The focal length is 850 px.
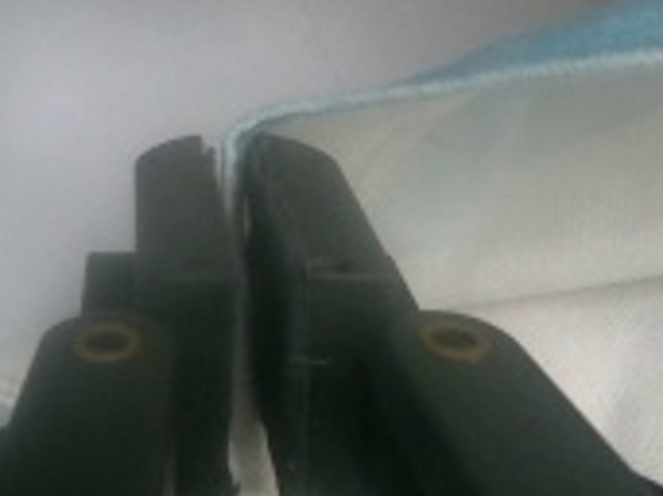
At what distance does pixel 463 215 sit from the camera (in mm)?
151

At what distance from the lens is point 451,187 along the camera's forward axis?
0.152 metres

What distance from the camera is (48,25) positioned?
164mm

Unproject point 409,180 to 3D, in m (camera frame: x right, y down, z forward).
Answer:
(0.013, -0.012, 0.151)

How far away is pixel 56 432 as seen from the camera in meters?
0.061

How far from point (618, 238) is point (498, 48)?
4.1cm

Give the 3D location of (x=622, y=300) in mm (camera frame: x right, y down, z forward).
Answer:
(46, 8, 153)

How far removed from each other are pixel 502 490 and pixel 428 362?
0.047ft

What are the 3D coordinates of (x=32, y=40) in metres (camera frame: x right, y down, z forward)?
(-0.060, -0.042, 0.162)

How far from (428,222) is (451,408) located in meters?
0.085

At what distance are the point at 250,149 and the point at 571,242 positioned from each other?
63 millimetres

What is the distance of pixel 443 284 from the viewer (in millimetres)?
146

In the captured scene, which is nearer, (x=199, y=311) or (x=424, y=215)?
(x=199, y=311)

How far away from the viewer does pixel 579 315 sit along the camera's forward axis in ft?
0.492

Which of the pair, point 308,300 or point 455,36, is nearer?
point 308,300

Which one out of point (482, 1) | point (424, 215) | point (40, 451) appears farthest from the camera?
point (482, 1)

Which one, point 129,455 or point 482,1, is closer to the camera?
point 129,455

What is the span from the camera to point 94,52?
163mm

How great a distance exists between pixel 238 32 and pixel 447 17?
4.2 centimetres

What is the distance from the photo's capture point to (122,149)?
15.5cm

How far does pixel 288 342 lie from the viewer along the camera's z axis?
0.260 feet

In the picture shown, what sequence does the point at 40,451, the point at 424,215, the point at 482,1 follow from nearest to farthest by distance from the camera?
the point at 40,451
the point at 424,215
the point at 482,1

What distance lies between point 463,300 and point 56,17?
9.7 cm
